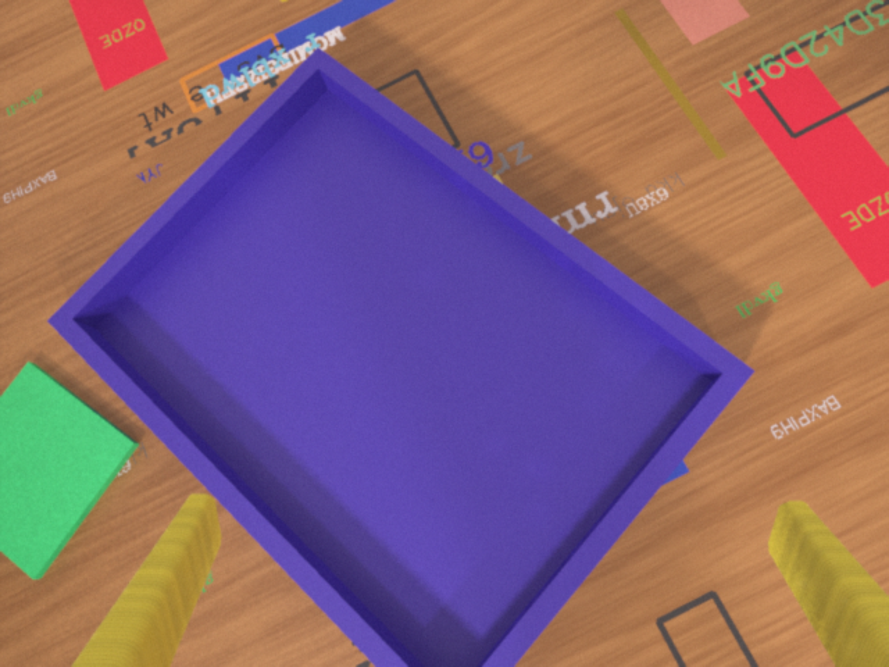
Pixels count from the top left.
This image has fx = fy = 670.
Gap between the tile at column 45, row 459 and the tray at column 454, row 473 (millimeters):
13
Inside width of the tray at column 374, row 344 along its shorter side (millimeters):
137
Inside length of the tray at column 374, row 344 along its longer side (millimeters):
193
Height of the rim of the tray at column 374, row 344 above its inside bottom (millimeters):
14
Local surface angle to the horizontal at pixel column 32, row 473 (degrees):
0
